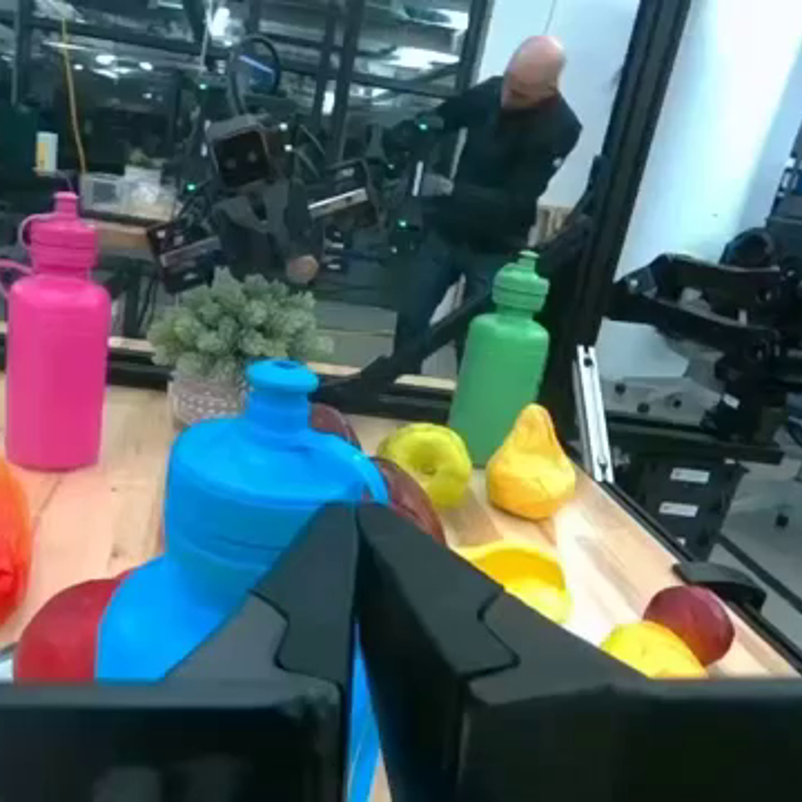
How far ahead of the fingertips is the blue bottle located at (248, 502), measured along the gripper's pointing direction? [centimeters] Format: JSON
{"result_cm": 1.4}

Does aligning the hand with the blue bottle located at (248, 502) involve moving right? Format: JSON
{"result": false}

